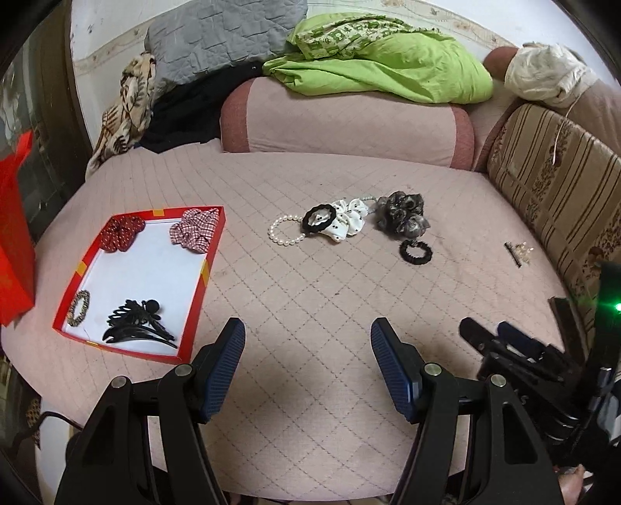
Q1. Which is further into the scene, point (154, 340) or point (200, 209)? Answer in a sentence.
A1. Comparing how far point (154, 340) and point (200, 209) are from the camera, the farther is point (200, 209).

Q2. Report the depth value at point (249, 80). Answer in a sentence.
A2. Point (249, 80) is at a depth of 57.2 centimeters.

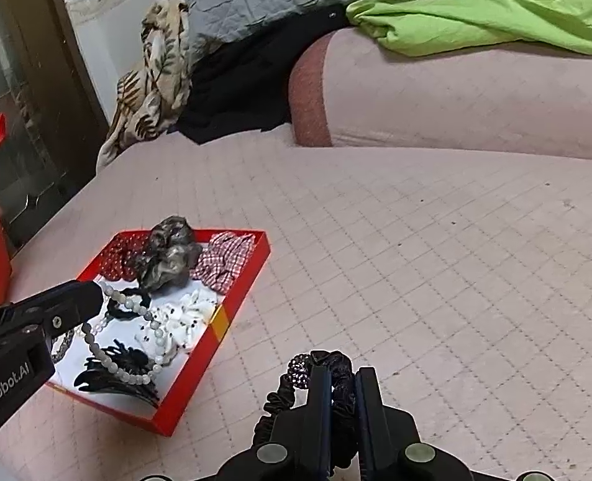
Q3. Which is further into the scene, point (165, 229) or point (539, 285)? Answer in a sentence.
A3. Comparing how far point (165, 229) and point (539, 285) are from the camera, the farther is point (165, 229).

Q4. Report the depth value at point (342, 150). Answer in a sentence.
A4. Point (342, 150) is at a depth of 68.2 centimeters.

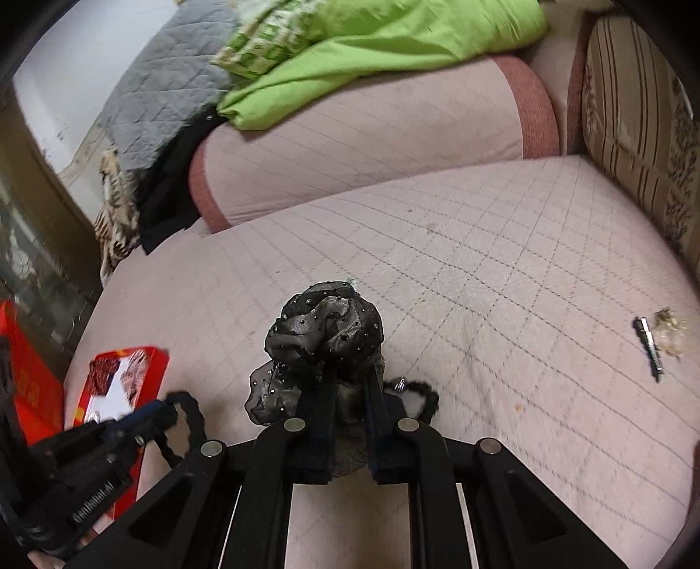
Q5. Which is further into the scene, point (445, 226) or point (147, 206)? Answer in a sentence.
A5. Comparing how far point (445, 226) and point (147, 206) are from the camera, the farther is point (147, 206).

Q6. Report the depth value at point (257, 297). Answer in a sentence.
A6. Point (257, 297) is at a depth of 33.8 centimeters.

